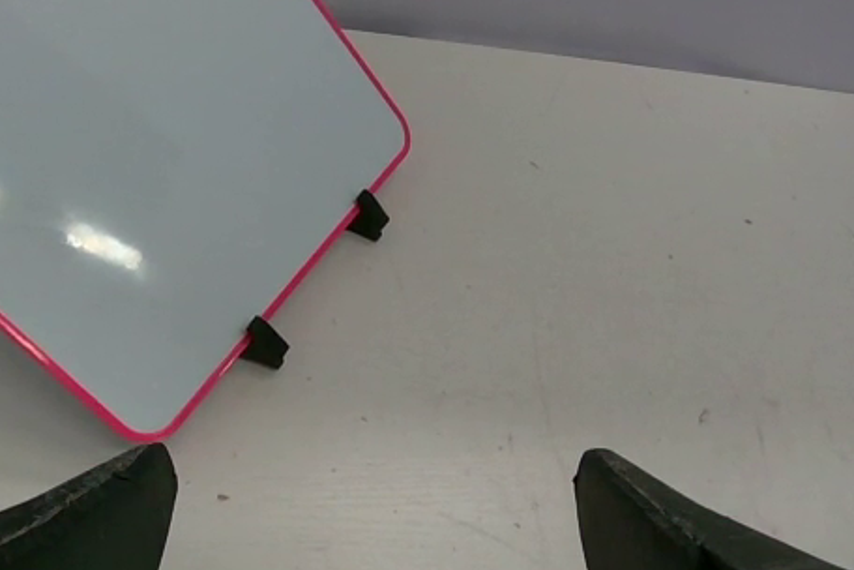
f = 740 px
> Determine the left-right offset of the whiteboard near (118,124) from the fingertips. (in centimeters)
About 16.8 centimeters left.
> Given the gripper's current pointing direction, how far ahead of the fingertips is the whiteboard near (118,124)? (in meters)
I'd say 0.322 meters.
